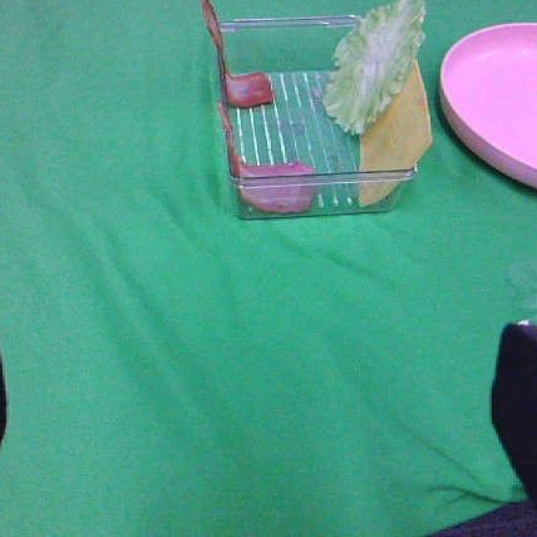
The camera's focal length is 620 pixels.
You're looking through the wrist camera. How would you move to aim straight at the lettuce leaf at pixel 377,59?
Options: right: 11.0 cm; up: 0.7 cm | left: 11.0 cm; up: 0.7 cm
Answer: right: 11.0 cm; up: 0.7 cm
How much do the fingers need to go left or right to get in line with the yellow cheese slice at pixel 404,134?
Options: left: 11.8 cm | right: 11.8 cm
Answer: right: 11.8 cm
How much more must the gripper move forward for its fingers to be level with the yellow cheese slice at pixel 404,134?
Options: 33.5 cm | 64.9 cm | 243.6 cm | 125.7 cm
Answer: 33.5 cm
